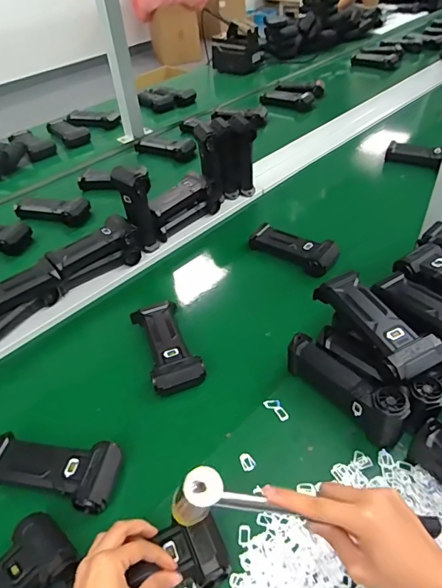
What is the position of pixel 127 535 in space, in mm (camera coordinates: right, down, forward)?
(-85, 219, 382)

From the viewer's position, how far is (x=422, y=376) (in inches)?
18.60

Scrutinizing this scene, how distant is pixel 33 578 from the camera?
407 millimetres

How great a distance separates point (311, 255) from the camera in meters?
0.717

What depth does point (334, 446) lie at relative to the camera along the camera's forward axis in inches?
19.47

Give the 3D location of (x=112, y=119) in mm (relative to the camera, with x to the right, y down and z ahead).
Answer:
(-317, -511, 1233)

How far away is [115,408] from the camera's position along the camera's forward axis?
0.782m

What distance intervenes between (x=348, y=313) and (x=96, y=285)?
44.5 cm

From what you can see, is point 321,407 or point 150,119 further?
point 150,119

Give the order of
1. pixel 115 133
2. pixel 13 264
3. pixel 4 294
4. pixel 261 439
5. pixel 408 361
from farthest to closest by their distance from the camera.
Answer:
pixel 115 133
pixel 13 264
pixel 4 294
pixel 261 439
pixel 408 361

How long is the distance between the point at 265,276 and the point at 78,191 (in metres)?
0.542

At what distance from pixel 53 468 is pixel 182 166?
81.2 centimetres

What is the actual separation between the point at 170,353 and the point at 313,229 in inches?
73.15

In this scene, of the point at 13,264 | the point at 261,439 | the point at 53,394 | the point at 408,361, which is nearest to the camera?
the point at 408,361

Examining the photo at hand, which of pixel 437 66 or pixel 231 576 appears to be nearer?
pixel 231 576

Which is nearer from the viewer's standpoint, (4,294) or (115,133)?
(4,294)

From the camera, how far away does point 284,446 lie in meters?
0.499

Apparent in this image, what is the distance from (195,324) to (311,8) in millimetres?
1393

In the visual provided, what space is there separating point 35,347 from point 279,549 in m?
0.525

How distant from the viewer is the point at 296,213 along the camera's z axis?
2.271 metres

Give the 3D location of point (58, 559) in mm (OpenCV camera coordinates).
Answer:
(-157, 256, 406)

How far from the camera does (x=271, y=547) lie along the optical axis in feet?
1.376

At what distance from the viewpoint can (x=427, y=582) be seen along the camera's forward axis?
0.307m
